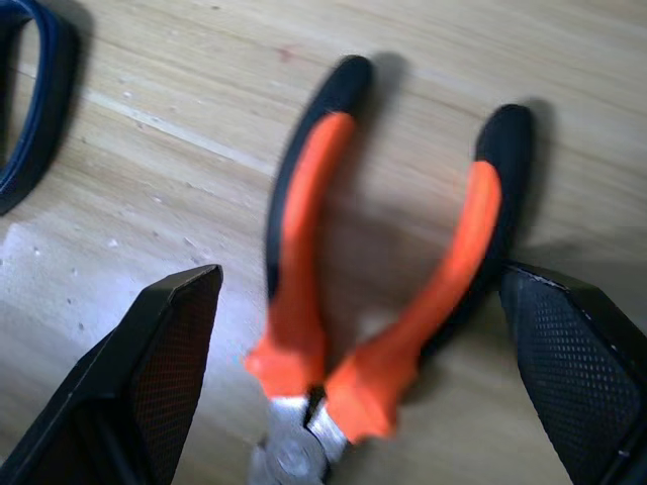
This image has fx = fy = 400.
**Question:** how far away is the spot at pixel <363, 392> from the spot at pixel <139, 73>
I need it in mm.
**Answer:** 120 mm

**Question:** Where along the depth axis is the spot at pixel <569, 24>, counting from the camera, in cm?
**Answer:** 10.2 cm

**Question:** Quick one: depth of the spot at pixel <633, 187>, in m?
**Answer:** 0.099 m

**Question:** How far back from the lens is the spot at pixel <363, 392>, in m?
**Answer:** 0.099 m

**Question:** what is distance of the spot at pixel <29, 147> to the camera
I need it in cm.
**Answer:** 13.3 cm

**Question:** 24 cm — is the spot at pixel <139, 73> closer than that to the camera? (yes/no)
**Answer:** yes

